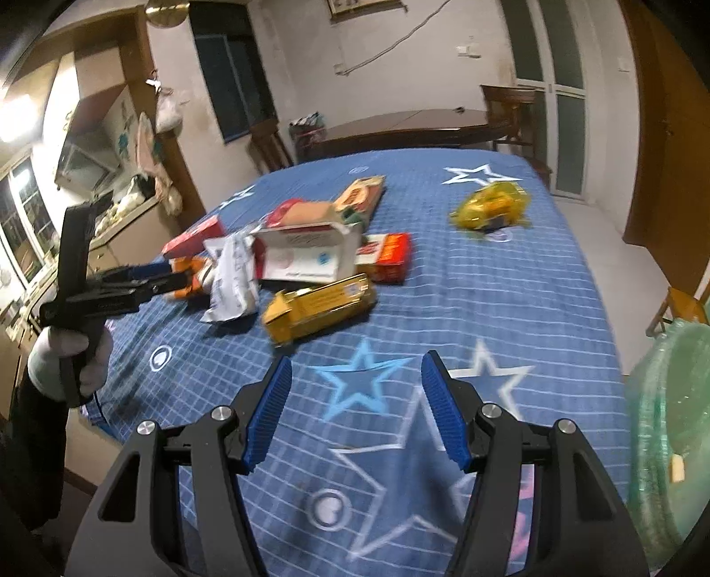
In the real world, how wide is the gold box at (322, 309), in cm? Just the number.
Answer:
3.7
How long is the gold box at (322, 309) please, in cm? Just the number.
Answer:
9.6
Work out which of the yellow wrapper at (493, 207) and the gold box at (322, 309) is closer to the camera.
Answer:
gold box
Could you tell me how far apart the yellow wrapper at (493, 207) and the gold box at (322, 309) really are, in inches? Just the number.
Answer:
9.0
